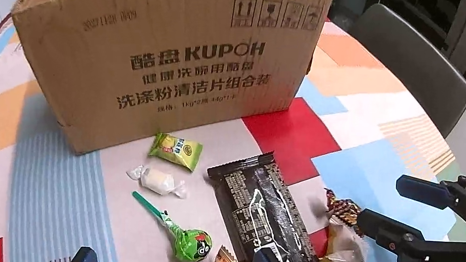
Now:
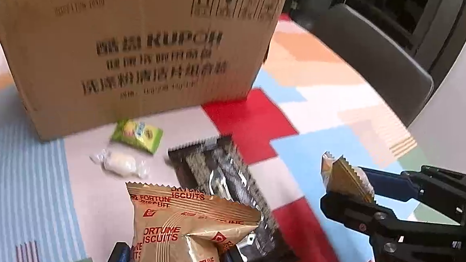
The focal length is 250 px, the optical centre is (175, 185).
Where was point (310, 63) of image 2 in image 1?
[351, 69]
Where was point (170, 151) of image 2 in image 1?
[209, 169]
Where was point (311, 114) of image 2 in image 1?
[353, 127]
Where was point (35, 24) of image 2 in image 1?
[63, 39]
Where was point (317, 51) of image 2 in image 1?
[357, 55]
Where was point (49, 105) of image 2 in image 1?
[83, 119]
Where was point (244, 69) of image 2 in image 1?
[287, 81]
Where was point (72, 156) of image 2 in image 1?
[108, 171]
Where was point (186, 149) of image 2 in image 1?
[225, 167]
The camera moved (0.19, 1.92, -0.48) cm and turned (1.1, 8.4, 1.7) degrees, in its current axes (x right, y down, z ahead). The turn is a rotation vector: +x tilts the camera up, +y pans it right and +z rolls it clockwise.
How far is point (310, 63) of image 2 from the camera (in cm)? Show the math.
In image 1: (351, 69)
Lens distortion: too large to triangulate
Depth ≈ 35.6 cm
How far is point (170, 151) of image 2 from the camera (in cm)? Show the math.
In image 1: (209, 169)
Lens distortion: small
With the camera's turn undone = (209, 169) rotated by (-1.1, -8.4, -1.7) degrees = (172, 173)
Shift in y = 173 − 151 = 22 px
Pixels from centre = 173 − 185 = -12 px
Depth = (focal length × move down − pixels from centre × move ahead) ÷ shift = (250 × 1.92 − (-12) × (-0.48)) ÷ 22 = (480 − 5.76) ÷ 22 = 474.24 ÷ 22 = 21.6 cm
